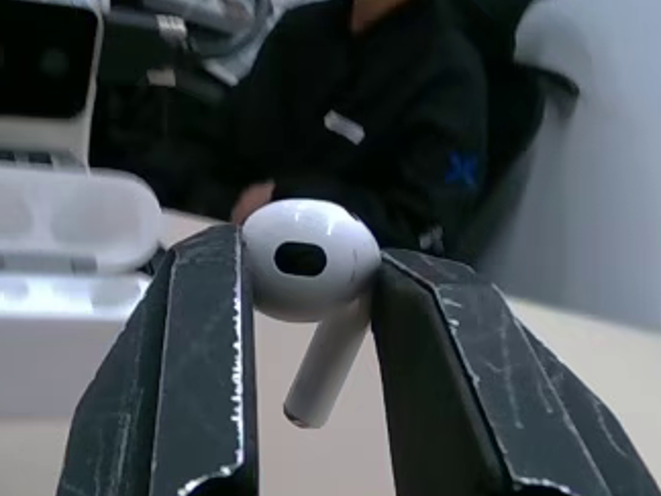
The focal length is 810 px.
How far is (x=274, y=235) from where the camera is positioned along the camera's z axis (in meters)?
0.099

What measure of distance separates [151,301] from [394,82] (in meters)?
1.104

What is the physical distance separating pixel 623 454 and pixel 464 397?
0.013m

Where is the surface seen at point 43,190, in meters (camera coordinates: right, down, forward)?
(-0.057, -0.011, 0.156)

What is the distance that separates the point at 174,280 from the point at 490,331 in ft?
0.100

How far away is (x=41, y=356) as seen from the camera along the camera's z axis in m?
0.152

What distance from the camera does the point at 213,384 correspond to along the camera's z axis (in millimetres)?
64

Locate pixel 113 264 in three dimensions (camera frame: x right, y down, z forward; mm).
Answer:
(-45, 3, 161)

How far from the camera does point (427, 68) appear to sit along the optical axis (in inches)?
44.69

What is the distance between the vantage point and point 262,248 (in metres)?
0.098

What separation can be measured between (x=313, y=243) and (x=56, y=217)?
7.9cm

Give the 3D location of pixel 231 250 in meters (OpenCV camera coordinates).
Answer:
(-0.011, 0.000, 0.086)

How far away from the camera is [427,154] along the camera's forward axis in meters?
1.093

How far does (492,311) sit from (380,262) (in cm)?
2.5

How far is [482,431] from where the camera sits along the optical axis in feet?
0.212

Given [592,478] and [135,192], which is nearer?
[592,478]

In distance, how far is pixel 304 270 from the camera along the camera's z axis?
0.324 feet

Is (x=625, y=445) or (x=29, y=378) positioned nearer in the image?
(x=625, y=445)

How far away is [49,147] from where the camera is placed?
0.740 ft

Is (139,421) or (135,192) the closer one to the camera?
(139,421)

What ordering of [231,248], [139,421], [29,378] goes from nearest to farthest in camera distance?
1. [139,421]
2. [231,248]
3. [29,378]

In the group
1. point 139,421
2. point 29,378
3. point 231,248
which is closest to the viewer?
point 139,421
